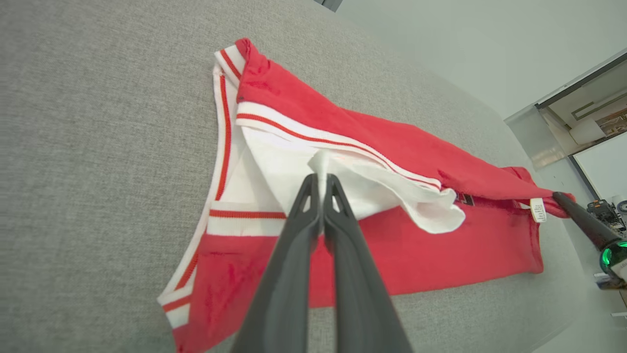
which farther the surface at (417, 233) or the surface at (104, 160): The surface at (417, 233).
viewer distance to the surface at (133, 220): 4.6 inches.
Euclidean distance the surface at (256, 195) to the surface at (104, 160): 3.2 inches.
the surface at (214, 144) distance to camera: 6.0 inches.
the surface at (478, 37) depth estimate: 28.3 inches.
the surface at (342, 50) observed depth: 11.4 inches.
the surface at (256, 195) z-depth: 5.7 inches.
